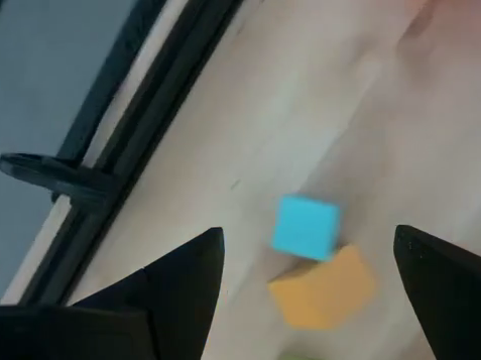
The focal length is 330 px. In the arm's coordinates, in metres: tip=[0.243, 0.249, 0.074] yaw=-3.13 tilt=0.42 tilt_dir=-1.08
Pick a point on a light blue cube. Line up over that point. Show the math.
Light blue cube: pixel (305, 227)
Spot straight below the gripper: (323, 224)
Gap right in the picture ~ -0.009 m
Gap up in the picture ~ -0.002 m
Picture right, in the arm's axes = (cos(yaw), sin(yaw)) = (cos(-3.13), sin(-3.13)) = (-1.000, -0.012)
Picture up, in the arm's axes = (-sin(yaw), cos(yaw)) = (0.012, -1.000)
Move = gap right * picture right + gap up * picture up = -0.009 * (-1.000, -0.012) + (-0.002) * (0.012, -1.000) = (0.009, 0.002) m
Goal = tip + move = (0.243, 0.249) + (0.009, 0.002) = (0.252, 0.251) m
Length of the move = sqrt(0.009**2 + 0.002**2) = 0.009 m
Already lined up (within 0.02 m)? 0.009 < 0.02, so yes
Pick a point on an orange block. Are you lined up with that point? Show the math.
Orange block: pixel (321, 288)
Spot straight below the gripper: (323, 224)
Gap right in the picture ~ -0.001 m
Gap up in the picture ~ -0.034 m
Picture right, in the arm's axes = (cos(yaw), sin(yaw)) = (cos(-3.13), sin(-3.13)) = (-1.000, -0.012)
Picture up, in the arm's axes = (-sin(yaw), cos(yaw)) = (0.012, -1.000)
Move = gap right * picture right + gap up * picture up = -0.001 * (-1.000, -0.012) + (-0.034) * (0.012, -1.000) = (0.001, 0.034) m
Goal = tip + move = (0.243, 0.249) + (0.001, 0.034) = (0.244, 0.283) m
Length of the move = sqrt(0.001**2 + 0.034**2) = 0.034 m
Lined up (within 0.02 m)? 0.034 >= 0.02, so no
